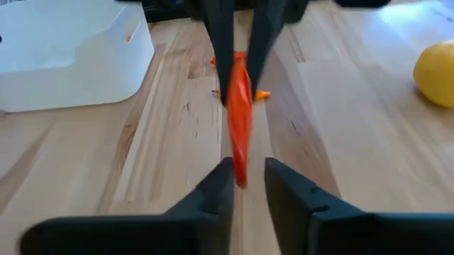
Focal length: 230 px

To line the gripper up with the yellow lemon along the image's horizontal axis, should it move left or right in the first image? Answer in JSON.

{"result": "right"}

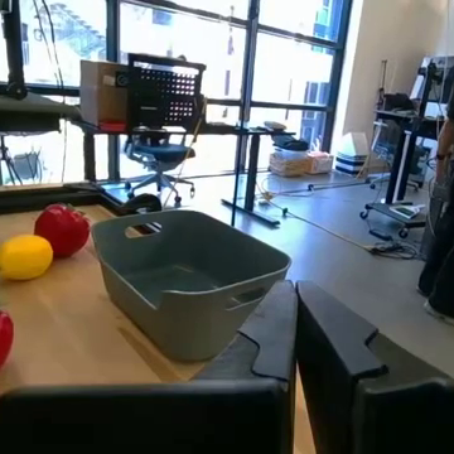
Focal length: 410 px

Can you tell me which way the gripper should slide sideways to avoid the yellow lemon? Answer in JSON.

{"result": "right"}

